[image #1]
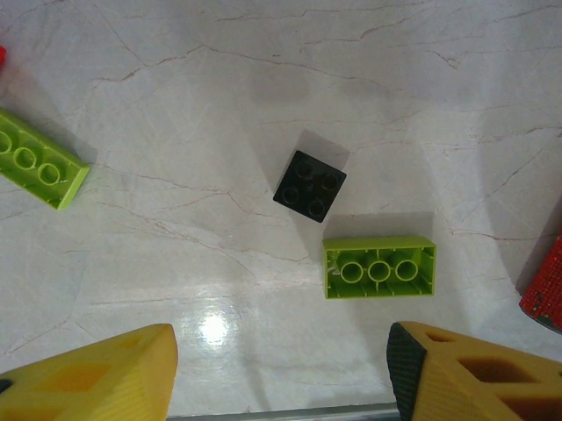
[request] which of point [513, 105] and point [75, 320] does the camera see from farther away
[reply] point [75, 320]
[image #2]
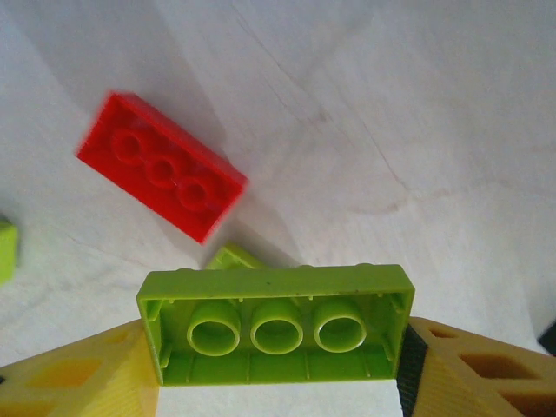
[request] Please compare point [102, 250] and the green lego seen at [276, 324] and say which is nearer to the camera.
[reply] the green lego seen at [276, 324]
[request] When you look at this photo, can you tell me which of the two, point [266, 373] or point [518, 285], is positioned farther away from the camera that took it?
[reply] point [518, 285]
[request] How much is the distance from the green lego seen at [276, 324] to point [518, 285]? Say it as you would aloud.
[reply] one hundred forty-seven millimetres
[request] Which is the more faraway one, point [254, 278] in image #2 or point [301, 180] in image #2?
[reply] point [301, 180] in image #2
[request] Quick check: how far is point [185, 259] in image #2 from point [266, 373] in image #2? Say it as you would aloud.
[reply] ninety-six millimetres
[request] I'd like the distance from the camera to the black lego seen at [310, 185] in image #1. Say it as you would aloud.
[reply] one hundred ninety-two millimetres
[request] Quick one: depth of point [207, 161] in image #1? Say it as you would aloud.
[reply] two hundred eleven millimetres
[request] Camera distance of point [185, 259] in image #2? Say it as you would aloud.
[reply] one hundred seventy-five millimetres
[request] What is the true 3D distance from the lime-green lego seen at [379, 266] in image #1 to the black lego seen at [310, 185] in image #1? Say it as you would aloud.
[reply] sixty-six millimetres
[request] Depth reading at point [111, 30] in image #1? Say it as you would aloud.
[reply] one hundred ninety-six millimetres
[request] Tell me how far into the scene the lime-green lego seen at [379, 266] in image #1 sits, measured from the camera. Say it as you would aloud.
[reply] two hundred eight millimetres
